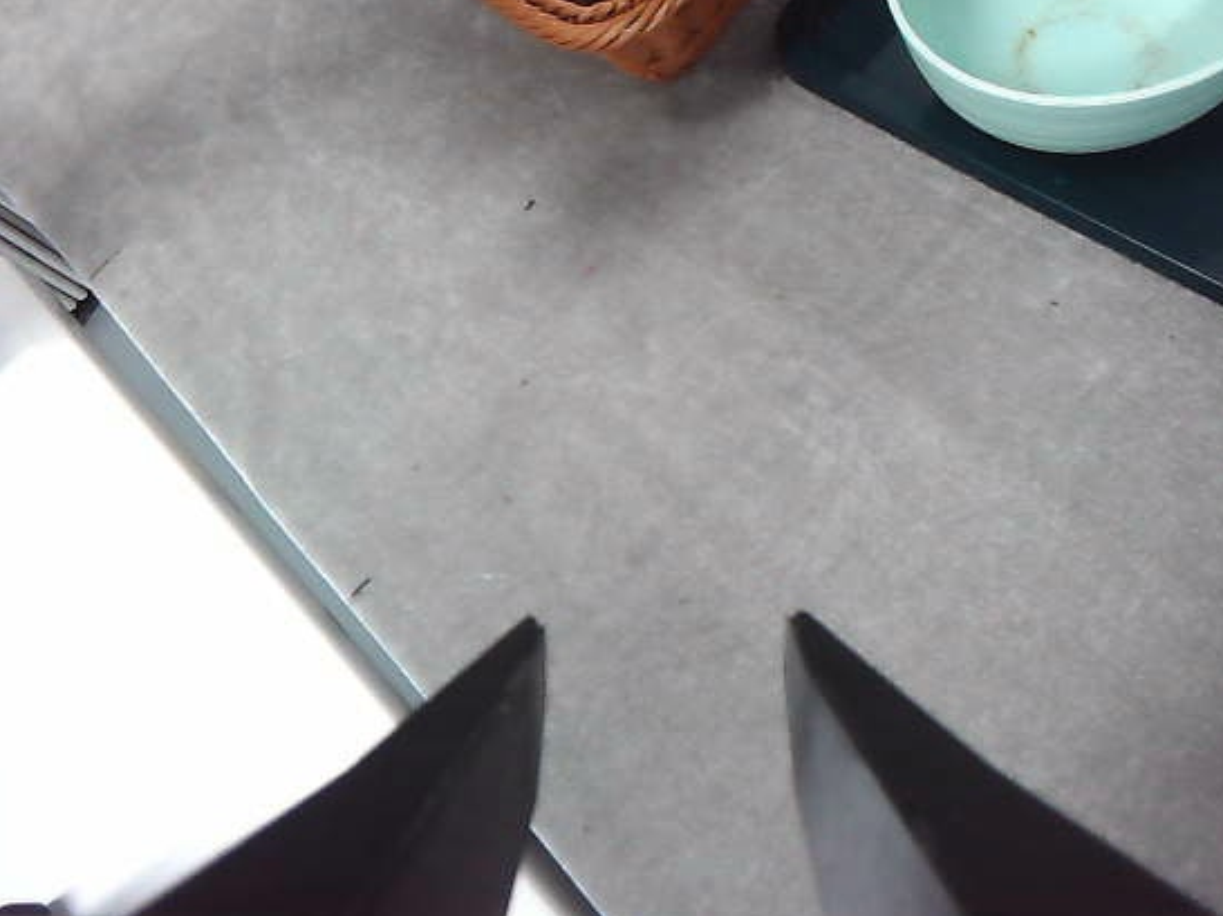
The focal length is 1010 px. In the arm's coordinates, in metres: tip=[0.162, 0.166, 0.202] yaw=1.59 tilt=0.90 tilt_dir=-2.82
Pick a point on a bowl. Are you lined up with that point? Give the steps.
Bowl: pixel (1078, 12)
Spot straight below the gripper: (891, 804)
Offset right in the picture ≈ 0.088 m
Offset up in the picture ≈ 0.249 m
Picture right, in the arm's axes = (cos(yaw), sin(yaw)) = (cos(1.59), sin(1.59)) = (-0.019, 1.000)
Picture up, in the arm's axes = (-sin(yaw), cos(yaw)) = (-1.000, -0.019)
Move = offset right × picture right + offset up × picture up = 0.088 × (-0.019, 1.000) + 0.249 × (-1.000, -0.019) = (-0.251, 0.083) m
Target = tip + move = (0.162, 0.166) + (-0.251, 0.083) = (-0.089, 0.249) m
Distance to move = √((-0.251)² + 0.083²) = 0.264 m
Lined up (within 0.02 m)? 0.264 ≥ 0.02, so no
